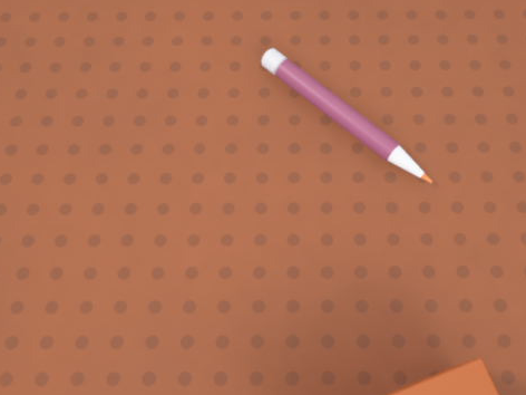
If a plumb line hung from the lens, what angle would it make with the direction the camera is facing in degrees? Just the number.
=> 20
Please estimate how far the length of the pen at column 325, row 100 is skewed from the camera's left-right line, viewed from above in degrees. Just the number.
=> 43
